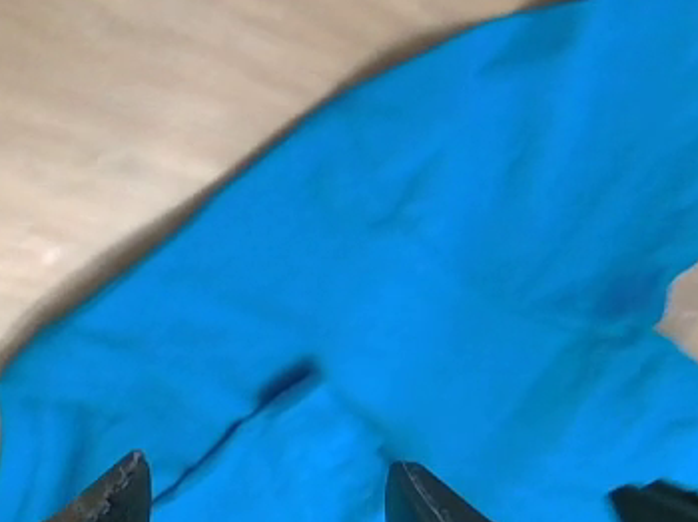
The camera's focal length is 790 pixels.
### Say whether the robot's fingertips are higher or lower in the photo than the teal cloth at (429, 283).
lower

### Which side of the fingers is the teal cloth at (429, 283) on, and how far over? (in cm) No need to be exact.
right 6

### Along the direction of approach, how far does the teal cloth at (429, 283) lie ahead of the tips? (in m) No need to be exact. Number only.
0.15

